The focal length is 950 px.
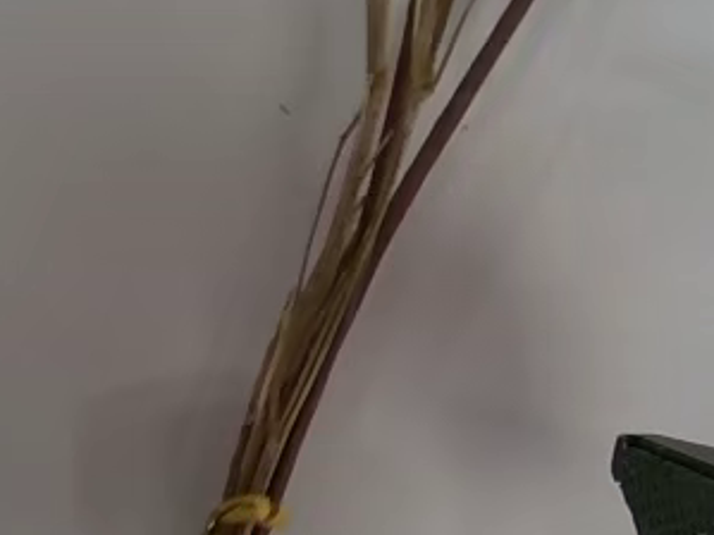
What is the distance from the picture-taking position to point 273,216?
133 millimetres

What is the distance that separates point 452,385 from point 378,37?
1.97 inches

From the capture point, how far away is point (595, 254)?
0.448 ft

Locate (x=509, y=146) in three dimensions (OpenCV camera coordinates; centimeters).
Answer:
(2.1, -1.6, 13.8)

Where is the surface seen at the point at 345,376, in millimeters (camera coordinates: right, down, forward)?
(-2, 15, 129)

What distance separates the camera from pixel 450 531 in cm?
12.6

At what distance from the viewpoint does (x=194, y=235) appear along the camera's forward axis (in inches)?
5.16

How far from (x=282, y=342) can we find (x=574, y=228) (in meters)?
0.044

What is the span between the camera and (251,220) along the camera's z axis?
132mm

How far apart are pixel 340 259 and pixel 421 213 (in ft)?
0.048

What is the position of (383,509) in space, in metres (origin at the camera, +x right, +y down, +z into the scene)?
(0.004, 0.033, 0.126)

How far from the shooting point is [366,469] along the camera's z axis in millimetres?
127

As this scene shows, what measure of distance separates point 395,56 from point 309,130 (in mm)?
16

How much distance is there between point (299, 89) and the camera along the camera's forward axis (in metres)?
0.137

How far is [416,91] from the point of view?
132 mm

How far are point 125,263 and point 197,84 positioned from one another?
2.7 cm

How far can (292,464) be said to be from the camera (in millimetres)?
122
